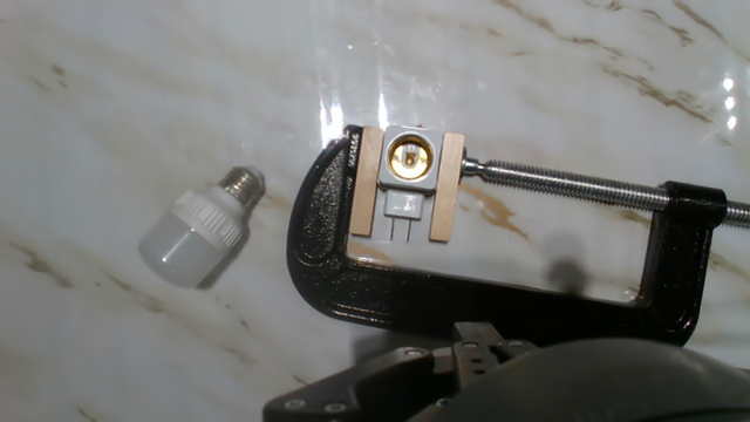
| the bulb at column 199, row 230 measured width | 1.9 in. |
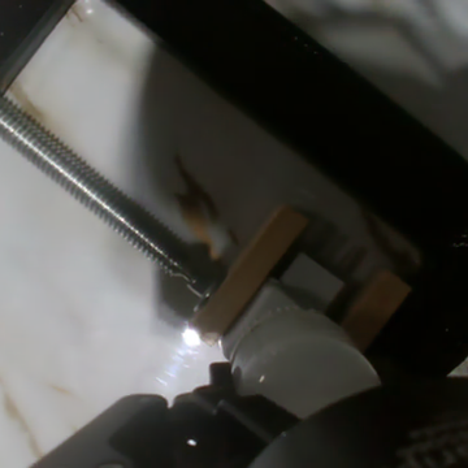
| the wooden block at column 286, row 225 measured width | 0.6 in. |
